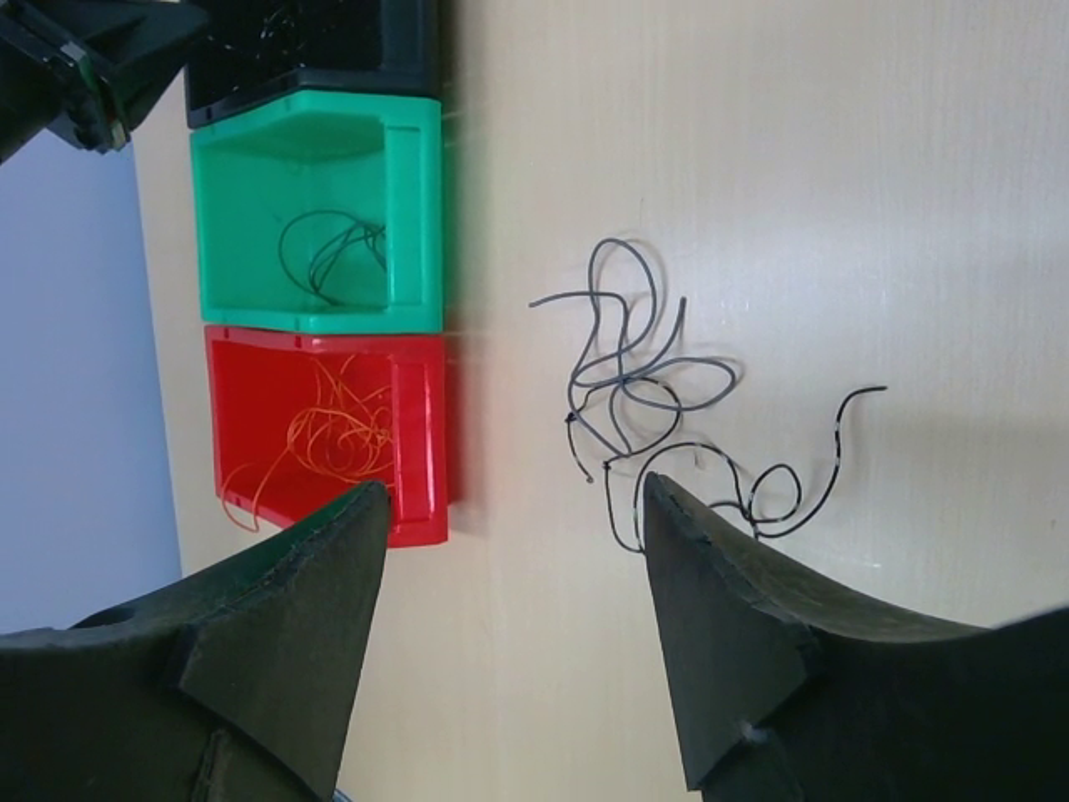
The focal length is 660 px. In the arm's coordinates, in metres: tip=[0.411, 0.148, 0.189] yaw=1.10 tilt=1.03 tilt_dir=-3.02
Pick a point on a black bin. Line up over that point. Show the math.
Black bin: pixel (269, 49)
Spot straight below the gripper: (791, 428)
Gap right in the picture ≈ -0.271 m
Gap up in the picture ≈ 0.206 m
Picture right, in the arm's axes = (cos(yaw), sin(yaw)) = (cos(1.10), sin(1.10)) = (0.454, 0.891)
Picture up, in the arm's axes = (-sin(yaw), cos(yaw)) = (-0.891, 0.454)
Move = gap right · picture right + gap up · picture up = -0.271 · (0.454, 0.891) + 0.206 · (-0.891, 0.454) = (-0.307, -0.148) m
New position = tip + move = (0.411, 0.148) + (-0.307, -0.148) = (0.104, 0.000) m
Distance to move = √((-0.307)² + (-0.148)²) = 0.341 m
Lined up before the move (within 0.02 m)? 0.341 ≥ 0.02, so no
